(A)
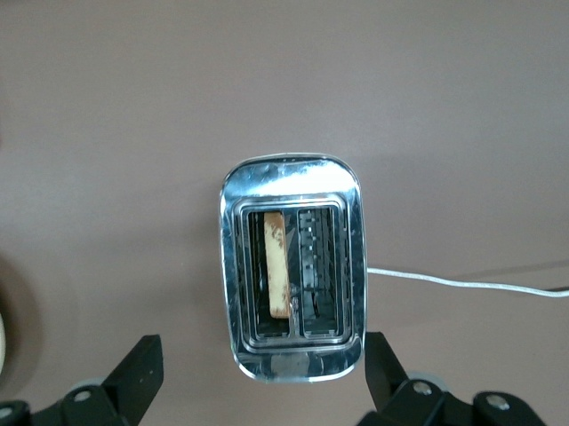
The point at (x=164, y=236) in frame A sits 54 cm from the camera.
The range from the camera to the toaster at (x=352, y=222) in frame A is 36 cm.
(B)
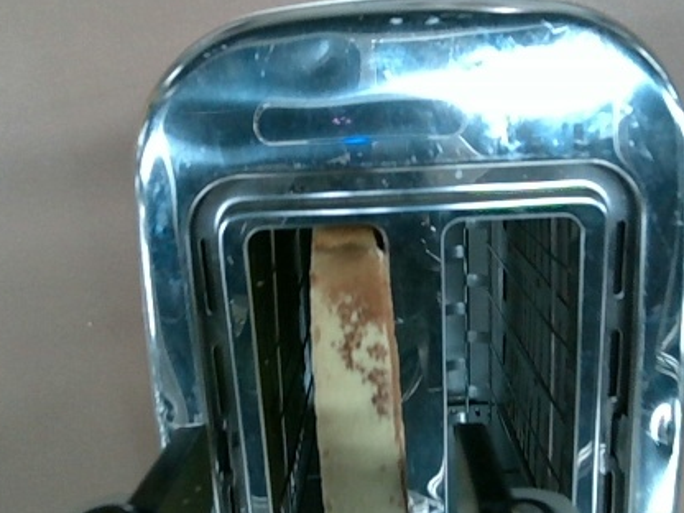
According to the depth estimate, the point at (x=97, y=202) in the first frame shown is 54 cm from the camera.
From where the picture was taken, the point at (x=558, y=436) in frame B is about 21 cm away.
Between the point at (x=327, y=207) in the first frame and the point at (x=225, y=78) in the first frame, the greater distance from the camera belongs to the point at (x=225, y=78) in the first frame.
